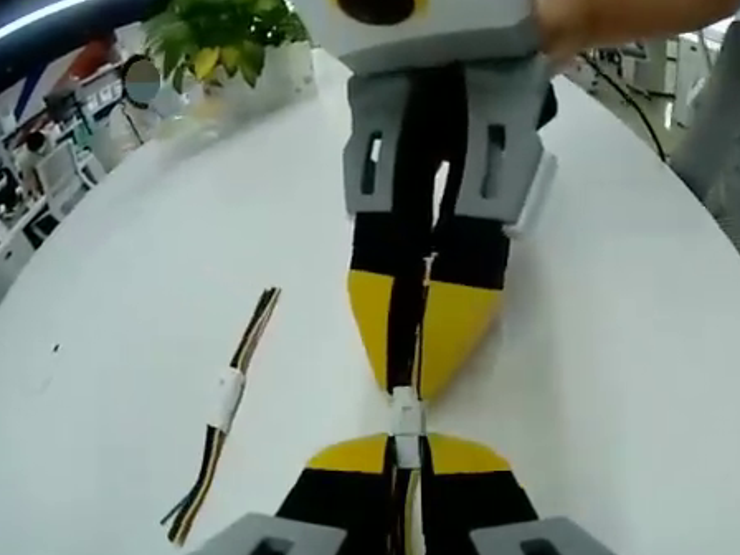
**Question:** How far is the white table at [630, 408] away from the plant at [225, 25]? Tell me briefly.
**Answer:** Somewhere around 69.7 cm.

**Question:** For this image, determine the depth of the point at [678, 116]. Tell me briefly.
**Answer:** The camera is 184.0 cm from the point at [678, 116].

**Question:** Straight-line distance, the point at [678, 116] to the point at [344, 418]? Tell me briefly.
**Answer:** That's roughly 340.3 cm.

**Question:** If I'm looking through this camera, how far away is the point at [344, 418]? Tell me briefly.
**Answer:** Depth: 14.5 cm.

